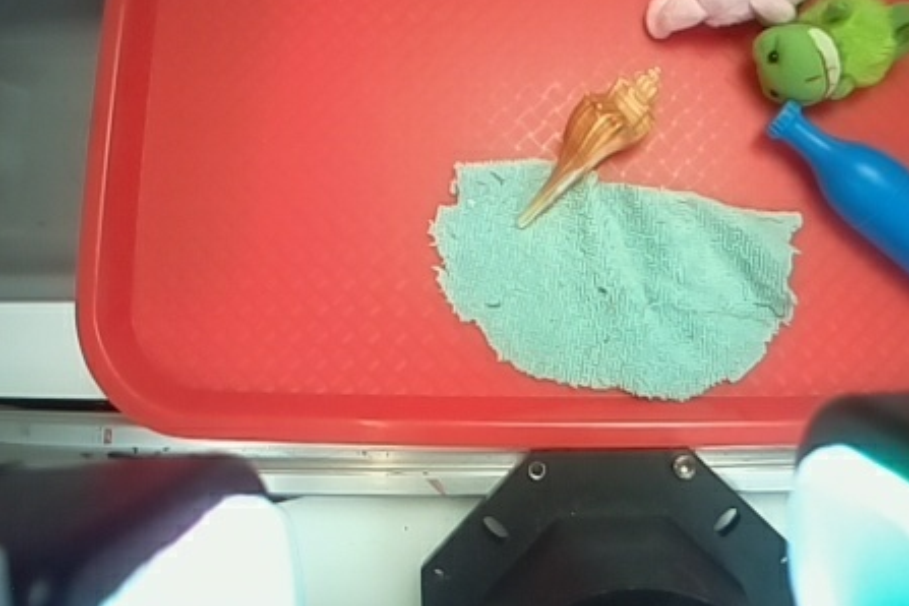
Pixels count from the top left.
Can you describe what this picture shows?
A red tray holds a shell resting partly on a pale teal cloth, with a blue bottle, a green plush toy and part of a pink plush toy to the right, and parts of a robot gripper along the bottom.
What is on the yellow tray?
The tray is red, not yellow.
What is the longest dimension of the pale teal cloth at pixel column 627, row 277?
roughly 158 millimeters
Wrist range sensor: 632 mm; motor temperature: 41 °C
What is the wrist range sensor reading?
The wrist range sensor reads 632 mm.
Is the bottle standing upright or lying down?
The bottle is lying on its side.
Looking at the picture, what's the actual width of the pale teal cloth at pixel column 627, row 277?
roughly 89 millimeters
